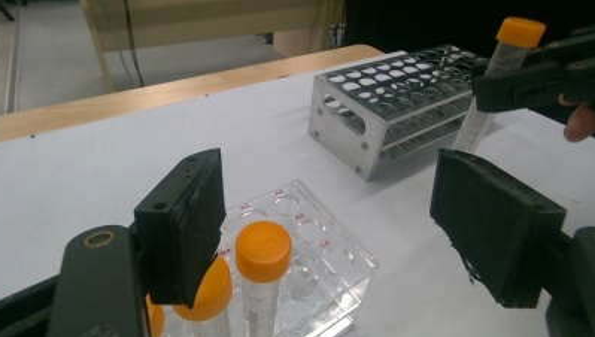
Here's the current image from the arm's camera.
Which of the spot at pixel column 184, row 243 and the spot at pixel column 218, row 106 is at the greater distance from the camera?
Answer:
The spot at pixel column 218, row 106.
How far is the spot at pixel column 127, row 210 from where the picture was taken?
Answer:
27.7cm.
Distance from the spot at pixel column 452, row 164 to the spot at pixel column 282, row 190?
Answer:
13.1cm.
What's the camera depth reading for the spot at pixel column 337, row 149?
Answer:
35.1cm.
Please estimate how far the spot at pixel column 127, row 210 lies from the spot at pixel column 218, row 106.
Answer:
18.8cm.
Does the camera see the spot at pixel column 282, row 190 from a shorter distance than the spot at pixel column 452, row 164? Reply YES or NO.
Answer:
NO.
Find the distance between the spot at pixel column 491, row 213 and the camera.
Answer:
7.8cm.
